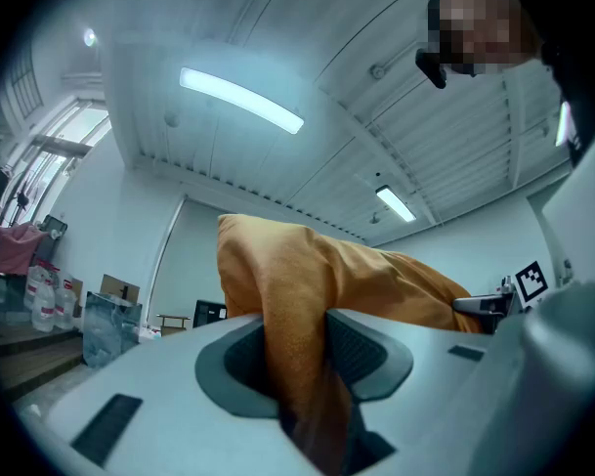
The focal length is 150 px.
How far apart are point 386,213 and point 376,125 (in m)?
1.912

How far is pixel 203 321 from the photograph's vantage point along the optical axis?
1328mm

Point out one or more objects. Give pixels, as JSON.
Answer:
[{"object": "pillow", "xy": [377, 278]}]

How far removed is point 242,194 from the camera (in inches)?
98.33

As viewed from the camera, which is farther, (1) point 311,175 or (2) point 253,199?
(2) point 253,199

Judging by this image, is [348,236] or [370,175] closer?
[370,175]

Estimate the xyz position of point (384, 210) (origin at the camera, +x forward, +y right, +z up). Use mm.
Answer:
(2668, 1743, 549)

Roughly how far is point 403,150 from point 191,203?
3.297 metres

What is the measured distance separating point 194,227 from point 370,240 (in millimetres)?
4160

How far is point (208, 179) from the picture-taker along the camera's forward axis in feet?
7.264

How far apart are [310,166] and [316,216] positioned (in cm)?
134.0

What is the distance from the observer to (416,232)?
2905mm

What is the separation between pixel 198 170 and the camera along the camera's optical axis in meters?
2.055

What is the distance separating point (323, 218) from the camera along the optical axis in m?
3.188

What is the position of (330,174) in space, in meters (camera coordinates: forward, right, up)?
(2.030, 0.488, 0.936)

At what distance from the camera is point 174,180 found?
77.64 inches

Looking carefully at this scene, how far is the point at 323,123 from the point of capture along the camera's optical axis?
1347 millimetres

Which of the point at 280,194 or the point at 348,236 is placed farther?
the point at 348,236
